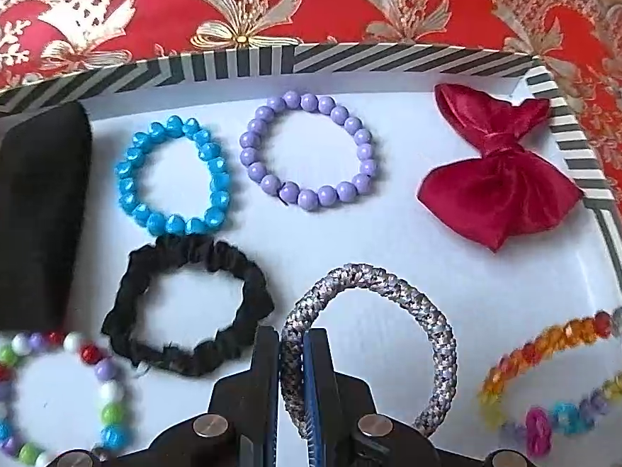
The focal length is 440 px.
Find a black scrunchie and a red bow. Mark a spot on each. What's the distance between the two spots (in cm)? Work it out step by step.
Black scrunchie: pixel (168, 253), depth ≈ 17.9 cm
Red bow: pixel (499, 195), depth ≈ 18.1 cm
Difference across the image ≈ 14.8 cm
Depth difference = 18.1 - 17.9 = 0.2 cm
Total distance = sqrt(difference across the image^2 + depth difference^2) = sqrt(14.8^2 + 0.2^2) = 14.8 cm
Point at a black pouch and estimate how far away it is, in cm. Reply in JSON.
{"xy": [18, 282], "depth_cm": 15.3}
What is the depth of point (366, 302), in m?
0.18
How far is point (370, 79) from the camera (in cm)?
22.0
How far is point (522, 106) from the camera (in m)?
0.20
